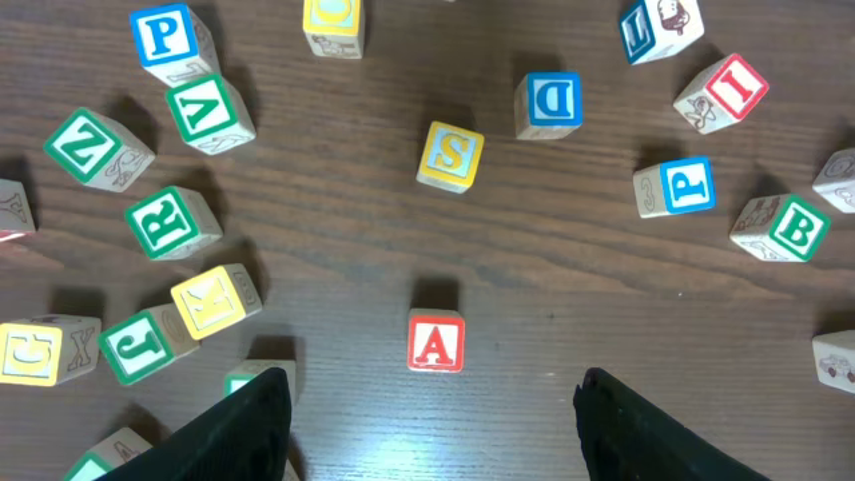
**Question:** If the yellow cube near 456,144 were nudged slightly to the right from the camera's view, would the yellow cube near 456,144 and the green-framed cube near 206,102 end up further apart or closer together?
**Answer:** Further apart.

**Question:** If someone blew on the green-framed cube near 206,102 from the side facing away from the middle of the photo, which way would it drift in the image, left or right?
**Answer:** Right.

